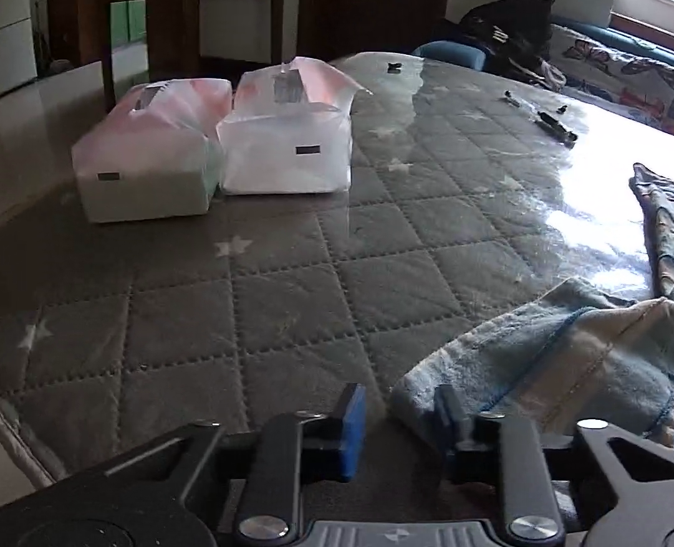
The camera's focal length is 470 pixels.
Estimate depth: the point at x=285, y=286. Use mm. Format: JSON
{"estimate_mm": 233}
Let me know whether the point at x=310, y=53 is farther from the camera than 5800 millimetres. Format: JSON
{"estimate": false}
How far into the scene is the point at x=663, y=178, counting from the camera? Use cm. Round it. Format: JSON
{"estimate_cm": 36}
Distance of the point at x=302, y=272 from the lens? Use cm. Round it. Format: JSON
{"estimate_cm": 24}
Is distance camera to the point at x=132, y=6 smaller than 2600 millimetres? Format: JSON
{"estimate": false}
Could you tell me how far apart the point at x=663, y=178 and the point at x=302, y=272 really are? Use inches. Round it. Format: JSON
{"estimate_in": 14}
